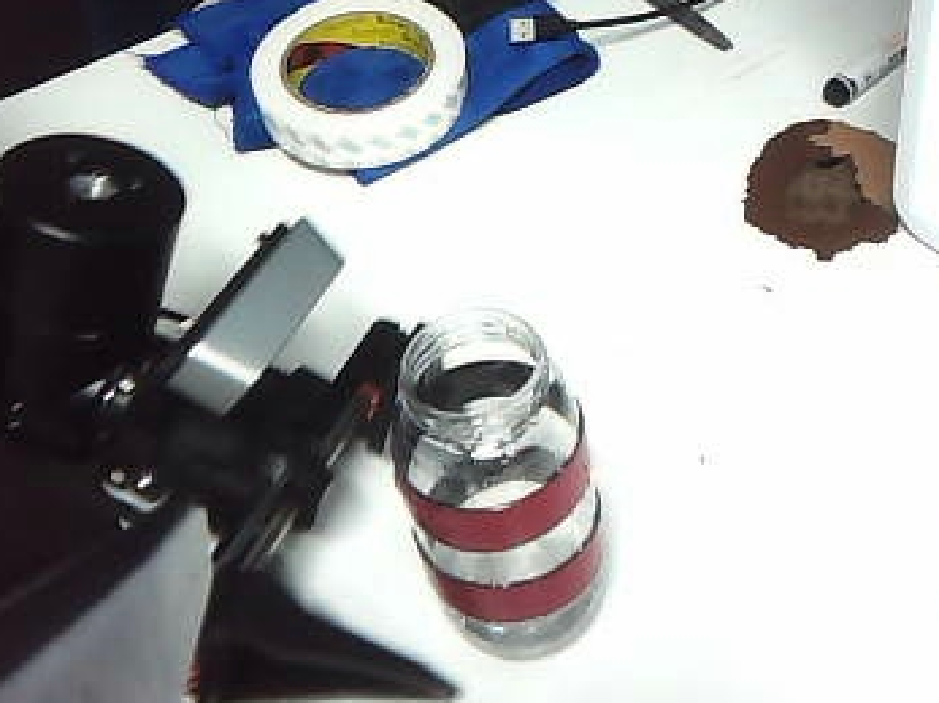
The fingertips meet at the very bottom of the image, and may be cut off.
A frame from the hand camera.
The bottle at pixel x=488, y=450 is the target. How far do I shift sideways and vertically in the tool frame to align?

1.8 centimeters left, 17.9 centimeters down

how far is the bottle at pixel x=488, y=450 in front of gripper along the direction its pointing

Approximately 21.8 centimeters

